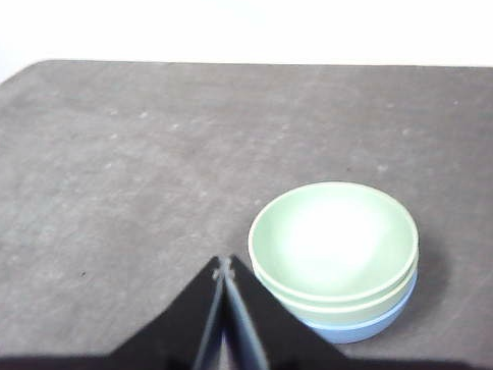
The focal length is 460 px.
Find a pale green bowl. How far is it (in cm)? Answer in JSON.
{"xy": [333, 244], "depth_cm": 44.1}
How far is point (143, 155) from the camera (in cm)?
68.7
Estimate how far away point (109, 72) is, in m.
0.966
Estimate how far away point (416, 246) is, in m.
0.351
